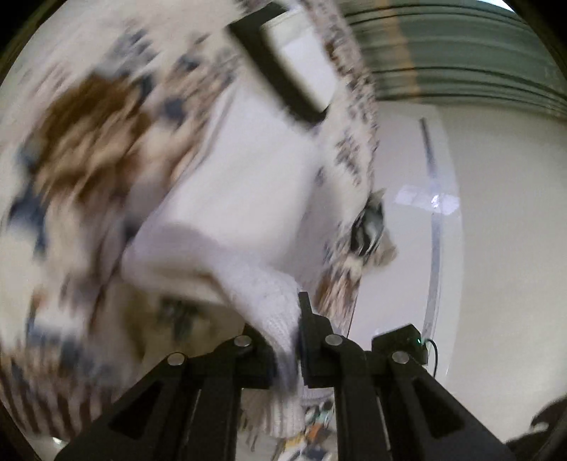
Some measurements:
Could you tell me how far apart the surface at (x=214, y=95) and the surface at (x=382, y=359) really are in centimetres?

~26.3 centimetres

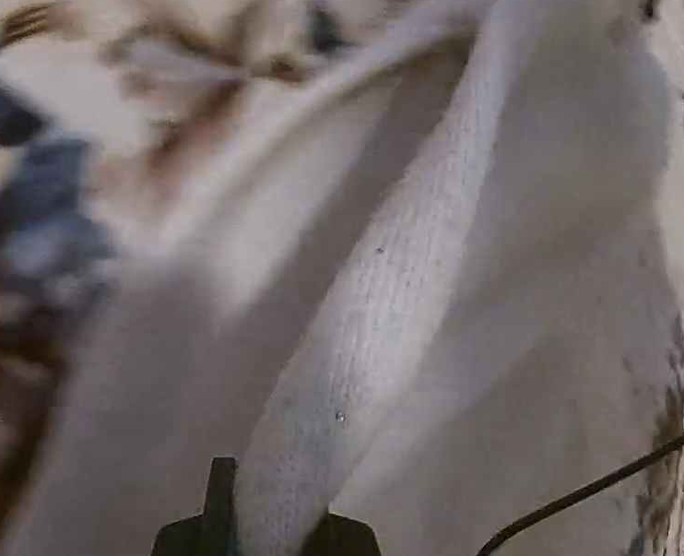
Could you tell me how far apart the surface at (x=298, y=465) and the surface at (x=74, y=474) really are in centimetres?

~10.4 centimetres

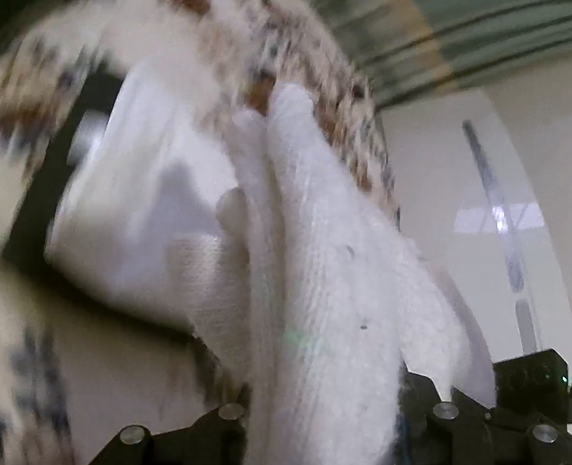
Could you tell me how far apart the surface at (x=435, y=20) and the surface at (x=82, y=360) really are in centimetres?

~134.1 centimetres

